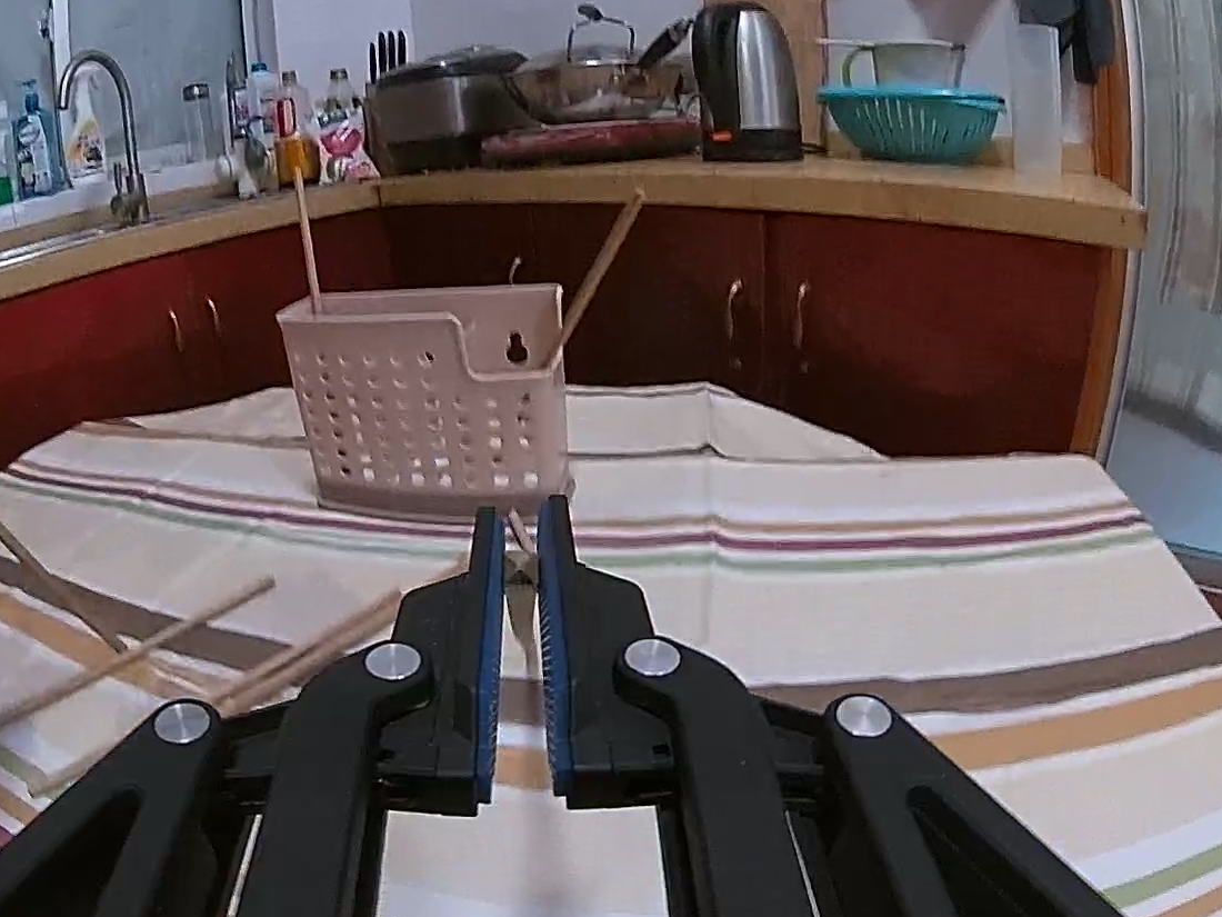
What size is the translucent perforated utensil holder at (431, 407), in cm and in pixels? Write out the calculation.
Physical size ≈ 15.9 cm
Edge pixels: (419, 290), (429, 518)
Size in pixels = √((429 - 419)² + (518 - 290)²) = 228 px
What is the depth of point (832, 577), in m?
0.350
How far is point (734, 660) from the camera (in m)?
0.302
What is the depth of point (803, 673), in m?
0.285
